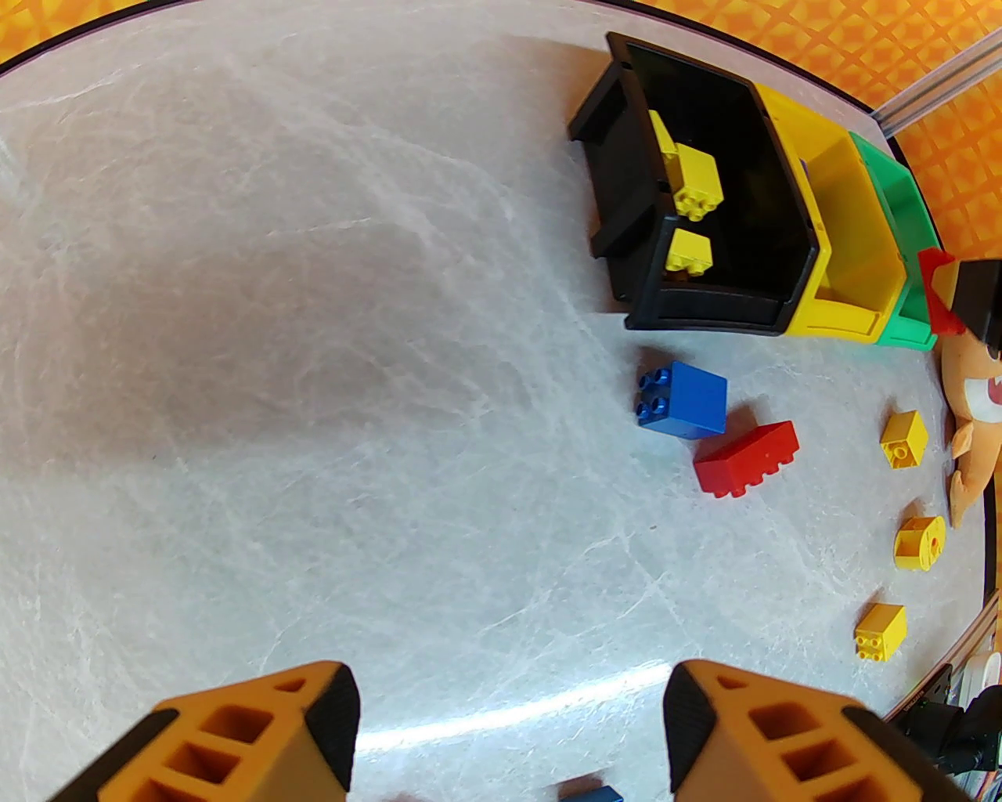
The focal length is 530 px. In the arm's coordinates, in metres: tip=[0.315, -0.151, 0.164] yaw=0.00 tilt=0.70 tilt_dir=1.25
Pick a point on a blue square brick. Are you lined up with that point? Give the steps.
Blue square brick: pixel (685, 400)
Spot straight below the gripper: (388, 575)
Error right in the image ≈ 0.145 m
Error up in the image ≈ 0.085 m
Image right, in the arm's axes = (cos(yaw), sin(yaw)) = (cos(0.00), sin(0.00)) = (1.000, 0.000)
Image up, in the arm's axes = (-sin(yaw), cos(yaw)) = (0.000, 1.000)
Move = error right × image right + error up × image up = 0.145 × (1.000, 0.000) + 0.085 × (0.000, 1.000) = (0.145, 0.085) m
New position = tip + move = (0.315, -0.151) + (0.145, 0.085) = (0.460, -0.066) m
Distance to move = √(0.145² + 0.085²) = 0.168 m
Lined up (within 0.02 m)? 0.168 ≥ 0.02, so no
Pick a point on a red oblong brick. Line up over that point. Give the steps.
Red oblong brick: pixel (747, 458)
Spot straight below the gripper: (388, 575)
Error right in the image ≈ 0.188 m
Error up in the image ≈ 0.056 m
Image right, in the arm's axes = (cos(yaw), sin(yaw)) = (cos(0.00), sin(0.00)) = (1.000, 0.000)
Image up, in the arm's axes = (-sin(yaw), cos(yaw)) = (0.000, 1.000)
Move = error right × image right + error up × image up = 0.188 × (1.000, 0.000) + 0.056 × (0.000, 1.000) = (0.188, 0.056) m
New position = tip + move = (0.315, -0.151) + (0.188, 0.056) = (0.503, -0.095) m
Distance to move = √(0.188² + 0.056²) = 0.196 m
Lined up before moving (within 0.02 m)? 0.196 ≥ 0.02, so no
